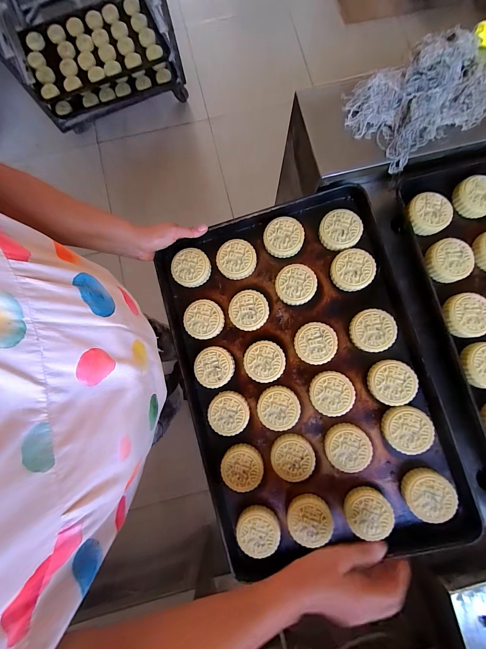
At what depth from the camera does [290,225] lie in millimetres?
488

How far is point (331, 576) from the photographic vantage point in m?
0.336

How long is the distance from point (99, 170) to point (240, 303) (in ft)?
5.103

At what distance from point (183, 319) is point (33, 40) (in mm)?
1590

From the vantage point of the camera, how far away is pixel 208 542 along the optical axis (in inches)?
44.42

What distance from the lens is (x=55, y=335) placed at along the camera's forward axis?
22.9cm

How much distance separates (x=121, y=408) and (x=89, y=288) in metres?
0.123

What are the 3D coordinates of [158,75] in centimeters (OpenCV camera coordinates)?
(-38.6, -114.4, 124.6)

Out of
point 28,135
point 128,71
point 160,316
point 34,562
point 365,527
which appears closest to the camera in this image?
point 34,562

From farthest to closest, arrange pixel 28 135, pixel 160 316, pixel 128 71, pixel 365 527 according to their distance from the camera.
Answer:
pixel 28 135
pixel 128 71
pixel 160 316
pixel 365 527

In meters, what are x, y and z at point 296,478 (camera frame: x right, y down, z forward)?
(0.088, 0.250, 0.460)

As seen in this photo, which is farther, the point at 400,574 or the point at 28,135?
the point at 28,135

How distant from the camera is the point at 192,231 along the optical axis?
1.599 ft

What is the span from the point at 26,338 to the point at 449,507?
57.8 centimetres

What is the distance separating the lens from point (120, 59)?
1181 millimetres

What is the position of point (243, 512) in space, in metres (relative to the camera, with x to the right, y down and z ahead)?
(0.002, 0.322, 0.486)

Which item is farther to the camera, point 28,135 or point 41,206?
point 28,135

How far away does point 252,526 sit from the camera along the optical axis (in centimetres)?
46.8

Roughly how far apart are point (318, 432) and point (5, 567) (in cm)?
42.0

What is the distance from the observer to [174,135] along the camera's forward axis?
1.490m

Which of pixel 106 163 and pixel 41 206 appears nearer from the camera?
pixel 41 206

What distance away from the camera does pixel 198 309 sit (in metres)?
0.500

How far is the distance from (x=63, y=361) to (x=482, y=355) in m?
0.561
